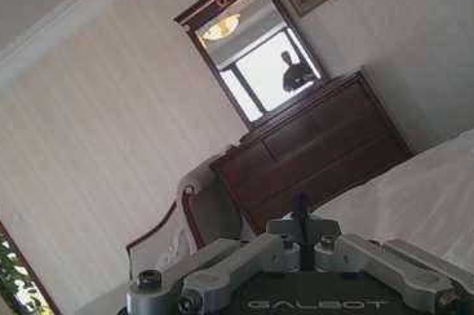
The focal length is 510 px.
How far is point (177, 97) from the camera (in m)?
3.830
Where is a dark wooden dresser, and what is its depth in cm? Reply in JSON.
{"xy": [335, 140], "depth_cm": 314.7}
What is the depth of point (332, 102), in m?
3.120
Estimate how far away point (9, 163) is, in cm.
418.8
